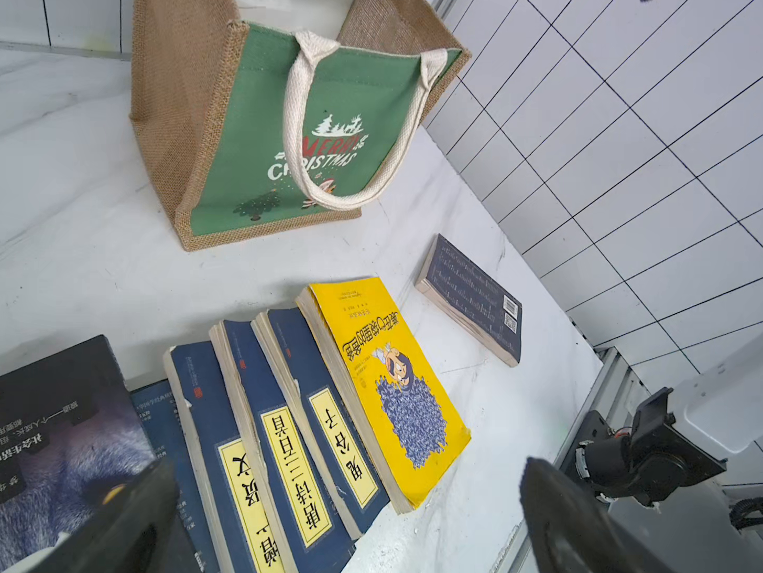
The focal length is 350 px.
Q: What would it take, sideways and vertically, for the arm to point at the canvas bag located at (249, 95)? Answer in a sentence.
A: The lateral and vertical move bringing the gripper in line with the canvas bag located at (249, 95) is 6.4 centimeters to the left and 8.2 centimeters up.
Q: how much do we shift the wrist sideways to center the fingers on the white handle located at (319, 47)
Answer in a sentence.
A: The lateral shift required before the jaws line up with the white handle located at (319, 47) is 1.4 centimeters to the left.
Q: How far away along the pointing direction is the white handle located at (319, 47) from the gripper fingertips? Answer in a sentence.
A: Measured along the approach axis, the fingertips are short of the white handle located at (319, 47) by 20.1 centimeters.
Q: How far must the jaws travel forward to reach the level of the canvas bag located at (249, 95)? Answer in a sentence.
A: Counting only the direction the gripper points, the canvas bag located at (249, 95) is ahead of the jaw tips by 20.9 centimeters.
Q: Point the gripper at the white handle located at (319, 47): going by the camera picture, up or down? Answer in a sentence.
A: In my own camera frame, to point at the white handle located at (319, 47) I have to go up.
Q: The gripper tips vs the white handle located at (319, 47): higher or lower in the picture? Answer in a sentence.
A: The gripper tips are lower in the picture.
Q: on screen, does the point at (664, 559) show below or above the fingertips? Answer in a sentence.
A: The point at (664, 559) appears below the fingertips in the shot.
